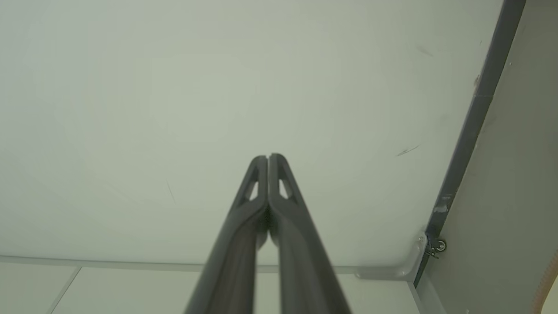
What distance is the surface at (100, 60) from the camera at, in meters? 0.67 meters.
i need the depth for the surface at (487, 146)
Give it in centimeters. 80 centimeters.
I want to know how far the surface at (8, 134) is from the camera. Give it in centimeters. 75 centimeters.
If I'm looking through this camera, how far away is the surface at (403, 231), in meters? 1.03 meters.
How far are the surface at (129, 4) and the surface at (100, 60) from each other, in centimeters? 15 centimeters.
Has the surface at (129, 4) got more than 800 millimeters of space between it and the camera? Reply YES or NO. NO.
